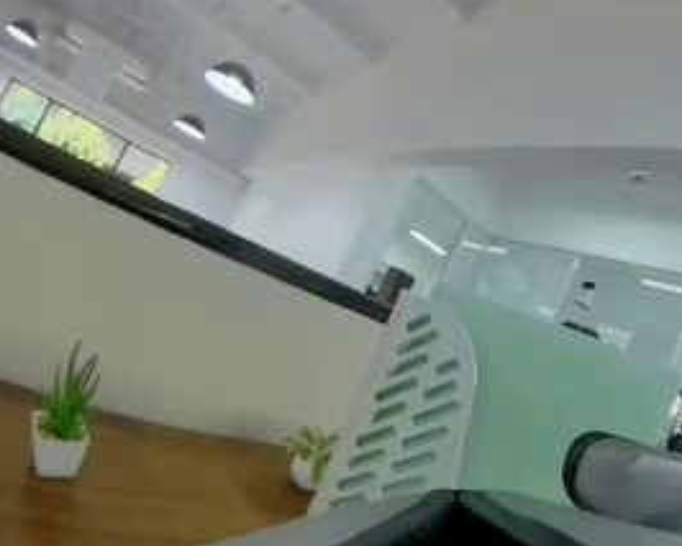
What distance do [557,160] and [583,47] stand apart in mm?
783

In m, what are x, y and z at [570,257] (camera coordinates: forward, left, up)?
(3.394, -2.258, 0.183)

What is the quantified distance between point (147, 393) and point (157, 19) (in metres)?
5.971

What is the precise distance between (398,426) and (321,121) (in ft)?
15.185

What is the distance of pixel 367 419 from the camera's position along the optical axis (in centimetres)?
34.5

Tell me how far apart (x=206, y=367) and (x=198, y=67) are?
6171 millimetres

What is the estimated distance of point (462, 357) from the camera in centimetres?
30.4

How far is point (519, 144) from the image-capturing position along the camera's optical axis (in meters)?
1.947

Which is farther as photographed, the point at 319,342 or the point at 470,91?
the point at 470,91

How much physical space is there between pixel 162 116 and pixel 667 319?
23.134 feet

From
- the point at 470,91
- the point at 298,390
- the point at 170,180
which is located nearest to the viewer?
the point at 298,390

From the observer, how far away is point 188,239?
0.554m

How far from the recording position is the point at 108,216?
1.619 ft

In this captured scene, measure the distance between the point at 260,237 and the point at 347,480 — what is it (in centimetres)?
504.9

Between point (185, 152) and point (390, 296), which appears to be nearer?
point (390, 296)

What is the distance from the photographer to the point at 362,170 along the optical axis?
12.517 ft

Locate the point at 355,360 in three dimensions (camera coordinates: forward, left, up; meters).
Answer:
(0.720, -0.023, -0.163)

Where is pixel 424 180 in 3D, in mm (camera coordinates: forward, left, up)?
(3818, -812, 946)

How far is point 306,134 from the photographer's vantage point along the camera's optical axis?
4.740m

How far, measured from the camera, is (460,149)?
2.371 m

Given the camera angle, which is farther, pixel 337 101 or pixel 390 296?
pixel 337 101

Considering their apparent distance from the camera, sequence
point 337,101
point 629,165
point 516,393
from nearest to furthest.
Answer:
point 516,393, point 629,165, point 337,101

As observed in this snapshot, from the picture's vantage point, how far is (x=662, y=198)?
8.921 ft
